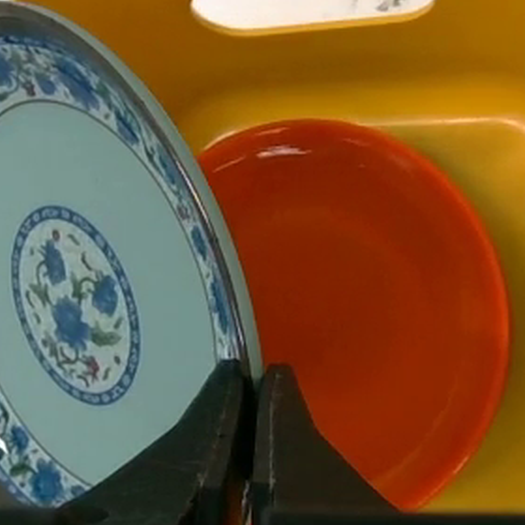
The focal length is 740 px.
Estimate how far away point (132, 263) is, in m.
0.169
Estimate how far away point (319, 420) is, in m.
0.270
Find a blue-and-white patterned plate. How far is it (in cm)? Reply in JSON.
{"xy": [66, 276], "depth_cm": 18.3}
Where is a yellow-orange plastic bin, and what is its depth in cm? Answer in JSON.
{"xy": [524, 83], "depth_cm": 27.0}
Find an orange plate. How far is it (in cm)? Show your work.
Location: (366, 252)
Edge pixels: (319, 120), (438, 487)
Span in the image = √((438 − 319)² + (487 − 120)²) = 386 px
Real span ≈ 13.6 cm
Distance = focal length × real span / span in the image = 740 × 13.6 / 386 = 26.1 cm
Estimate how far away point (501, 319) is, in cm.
24.3
